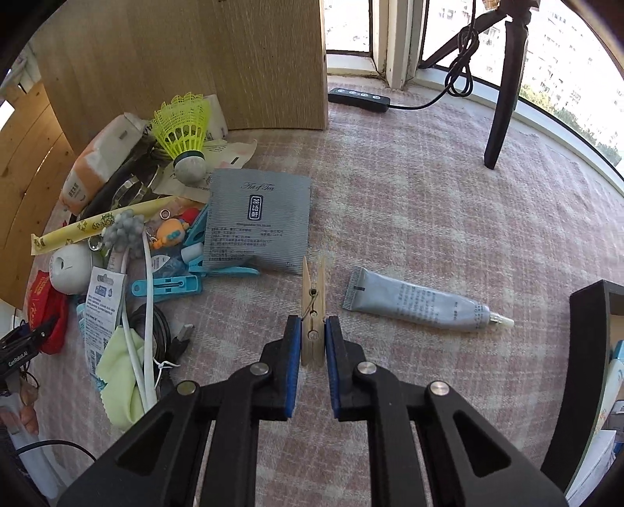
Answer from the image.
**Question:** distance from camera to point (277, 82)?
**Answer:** 0.171 meters

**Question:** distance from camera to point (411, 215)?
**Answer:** 0.167 meters

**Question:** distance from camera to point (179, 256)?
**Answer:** 0.163 meters

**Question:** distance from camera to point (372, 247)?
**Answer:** 0.161 meters

